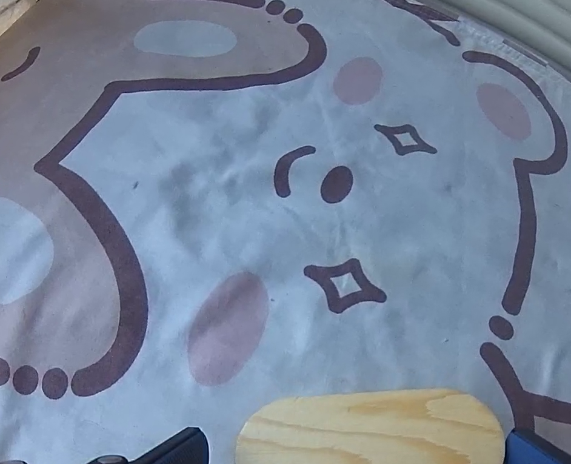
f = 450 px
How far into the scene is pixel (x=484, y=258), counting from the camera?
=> ~22cm
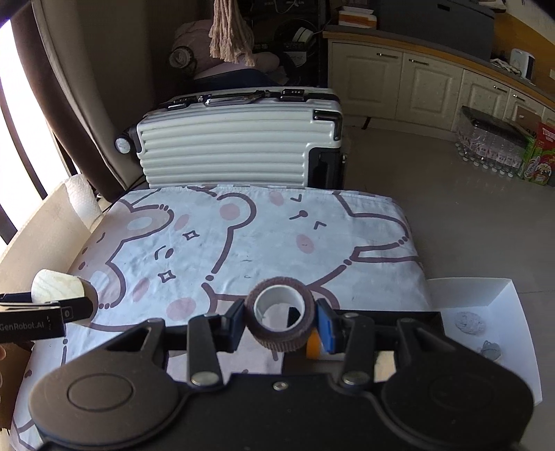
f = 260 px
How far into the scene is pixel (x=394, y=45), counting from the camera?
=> ~84cm
